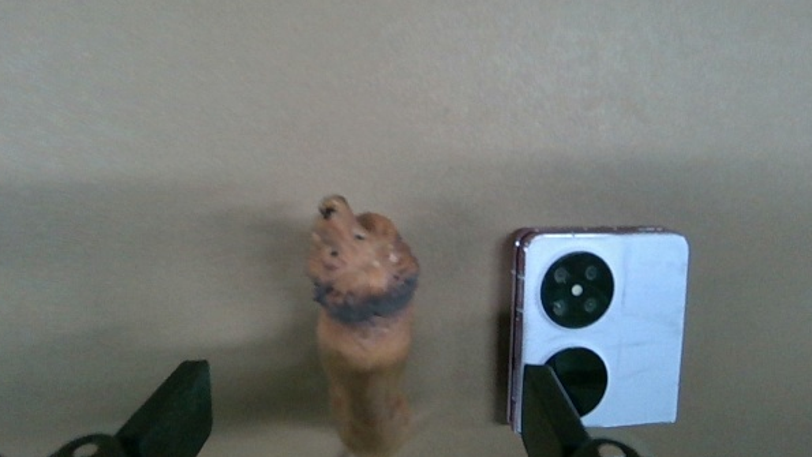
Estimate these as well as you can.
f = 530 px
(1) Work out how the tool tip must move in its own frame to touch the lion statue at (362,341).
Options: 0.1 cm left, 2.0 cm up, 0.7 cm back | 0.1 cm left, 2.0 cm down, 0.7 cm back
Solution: 0.1 cm left, 2.0 cm up, 0.7 cm back
